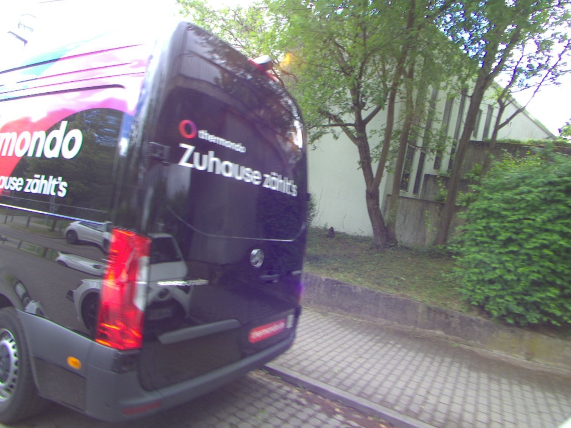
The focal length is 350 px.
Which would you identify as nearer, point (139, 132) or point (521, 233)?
point (139, 132)

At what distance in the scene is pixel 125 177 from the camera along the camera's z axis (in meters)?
1.80

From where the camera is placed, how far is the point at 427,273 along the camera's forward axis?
699 cm

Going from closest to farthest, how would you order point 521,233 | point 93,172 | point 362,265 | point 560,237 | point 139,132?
point 139,132 → point 93,172 → point 560,237 → point 521,233 → point 362,265

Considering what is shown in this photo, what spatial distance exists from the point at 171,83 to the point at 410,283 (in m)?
5.73

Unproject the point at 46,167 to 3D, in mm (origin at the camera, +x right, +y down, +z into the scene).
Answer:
(-1550, -290, 2283)

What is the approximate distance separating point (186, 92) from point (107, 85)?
541 mm

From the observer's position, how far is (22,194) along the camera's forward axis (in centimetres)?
234

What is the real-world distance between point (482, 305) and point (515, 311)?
0.50 m

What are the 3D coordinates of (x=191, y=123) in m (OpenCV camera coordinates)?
(-0.52, -0.48, 1.95)

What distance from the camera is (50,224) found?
6.72 feet

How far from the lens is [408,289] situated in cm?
617

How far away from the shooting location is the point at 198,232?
194 cm

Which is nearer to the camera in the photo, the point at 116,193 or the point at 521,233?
the point at 116,193

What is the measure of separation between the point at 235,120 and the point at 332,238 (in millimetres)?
7934

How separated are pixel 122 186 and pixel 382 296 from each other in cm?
500

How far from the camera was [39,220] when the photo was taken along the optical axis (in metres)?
2.08

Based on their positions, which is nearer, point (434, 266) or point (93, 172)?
point (93, 172)

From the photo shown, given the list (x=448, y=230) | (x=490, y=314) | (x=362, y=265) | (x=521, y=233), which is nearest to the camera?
(x=521, y=233)

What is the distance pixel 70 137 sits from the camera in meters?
2.16

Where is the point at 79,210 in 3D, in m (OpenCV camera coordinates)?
(-1.19, -0.02, 2.04)

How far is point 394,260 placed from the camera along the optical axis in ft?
25.0

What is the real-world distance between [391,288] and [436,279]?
1.14 metres
